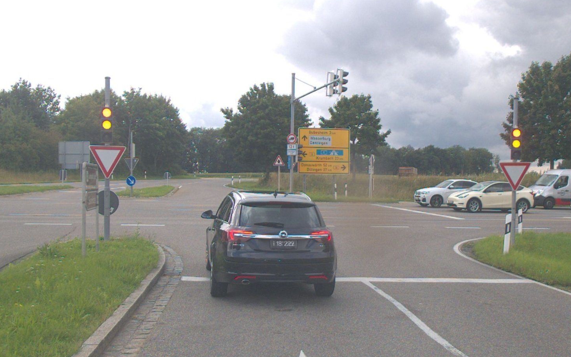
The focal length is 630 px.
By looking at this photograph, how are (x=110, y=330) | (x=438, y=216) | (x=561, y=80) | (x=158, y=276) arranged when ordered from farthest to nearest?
(x=561, y=80) > (x=438, y=216) > (x=158, y=276) > (x=110, y=330)

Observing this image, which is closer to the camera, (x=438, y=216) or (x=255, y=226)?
(x=255, y=226)

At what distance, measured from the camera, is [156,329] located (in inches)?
270

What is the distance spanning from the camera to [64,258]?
1097 centimetres

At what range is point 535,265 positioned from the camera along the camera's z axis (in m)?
12.3

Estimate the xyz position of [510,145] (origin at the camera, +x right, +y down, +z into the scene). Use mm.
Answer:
(19294, -2642, 53959)

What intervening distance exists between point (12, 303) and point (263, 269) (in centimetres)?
302

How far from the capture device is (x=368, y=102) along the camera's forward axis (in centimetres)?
5764

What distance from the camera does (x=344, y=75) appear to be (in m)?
31.7

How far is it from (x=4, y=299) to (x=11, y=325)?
1.12 metres

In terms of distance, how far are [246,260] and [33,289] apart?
2.62 metres

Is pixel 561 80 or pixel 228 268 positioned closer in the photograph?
pixel 228 268

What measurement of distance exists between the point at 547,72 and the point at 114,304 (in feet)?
169

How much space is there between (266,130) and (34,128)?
2513 centimetres

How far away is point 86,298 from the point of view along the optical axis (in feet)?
23.5

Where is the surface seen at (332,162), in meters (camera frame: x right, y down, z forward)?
(3.03, -0.95, 40.68)

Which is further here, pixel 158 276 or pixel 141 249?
pixel 141 249

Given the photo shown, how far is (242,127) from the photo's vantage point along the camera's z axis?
69.8 metres

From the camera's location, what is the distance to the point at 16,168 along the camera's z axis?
62.5 m

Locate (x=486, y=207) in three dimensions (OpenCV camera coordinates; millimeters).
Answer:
(10724, 1456, 33526)

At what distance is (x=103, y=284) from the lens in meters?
8.42

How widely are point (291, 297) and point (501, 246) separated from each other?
905cm

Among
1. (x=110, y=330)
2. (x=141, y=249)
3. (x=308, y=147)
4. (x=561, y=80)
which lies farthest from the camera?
(x=561, y=80)
